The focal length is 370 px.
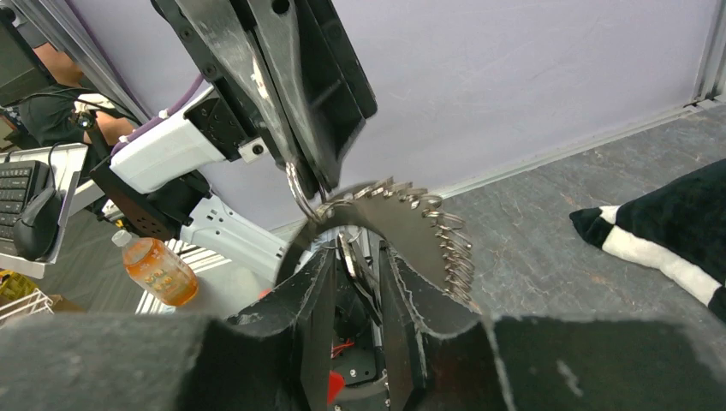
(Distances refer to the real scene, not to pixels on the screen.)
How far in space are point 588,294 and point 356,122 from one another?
0.50 meters

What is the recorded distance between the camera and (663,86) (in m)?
0.72

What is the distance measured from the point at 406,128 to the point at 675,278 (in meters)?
0.48

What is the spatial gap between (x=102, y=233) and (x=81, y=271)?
16.68 inches

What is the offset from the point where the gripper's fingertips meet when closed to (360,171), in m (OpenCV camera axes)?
(-0.001, -0.093, 0.654)

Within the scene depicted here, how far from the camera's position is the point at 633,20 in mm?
634

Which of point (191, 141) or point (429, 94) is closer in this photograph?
point (191, 141)

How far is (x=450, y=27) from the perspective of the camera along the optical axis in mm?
620

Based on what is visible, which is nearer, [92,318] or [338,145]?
[92,318]

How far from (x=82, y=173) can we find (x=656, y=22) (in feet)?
3.16

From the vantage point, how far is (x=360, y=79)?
0.19 metres

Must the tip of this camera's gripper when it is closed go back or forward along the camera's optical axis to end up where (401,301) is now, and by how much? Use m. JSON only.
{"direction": "back", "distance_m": 0.060}

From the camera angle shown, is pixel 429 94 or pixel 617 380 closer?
pixel 617 380

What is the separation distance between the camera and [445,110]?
0.72 meters

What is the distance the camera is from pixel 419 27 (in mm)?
616

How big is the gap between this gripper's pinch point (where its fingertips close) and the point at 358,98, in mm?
81

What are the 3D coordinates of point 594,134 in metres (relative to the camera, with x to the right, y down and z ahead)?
(0.490, -0.153, 0.772)

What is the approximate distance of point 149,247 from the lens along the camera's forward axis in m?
0.75

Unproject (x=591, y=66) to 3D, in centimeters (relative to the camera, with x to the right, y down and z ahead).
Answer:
(42.8, -26.1, 68.2)

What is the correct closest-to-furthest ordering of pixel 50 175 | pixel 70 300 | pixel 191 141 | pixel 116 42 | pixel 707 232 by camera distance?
pixel 191 141 < pixel 707 232 < pixel 50 175 < pixel 116 42 < pixel 70 300

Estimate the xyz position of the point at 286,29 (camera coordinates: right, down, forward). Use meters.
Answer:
(-0.029, -0.069, 0.143)

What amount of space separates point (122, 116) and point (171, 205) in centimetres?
29.2

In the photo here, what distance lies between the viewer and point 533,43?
648mm

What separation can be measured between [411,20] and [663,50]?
479 mm

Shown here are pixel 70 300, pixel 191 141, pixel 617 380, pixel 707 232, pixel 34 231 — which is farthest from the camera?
pixel 70 300

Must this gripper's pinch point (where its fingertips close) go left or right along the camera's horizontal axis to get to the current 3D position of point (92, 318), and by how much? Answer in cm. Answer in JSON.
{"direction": "left", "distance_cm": 2.3}

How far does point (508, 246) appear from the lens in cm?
62.5
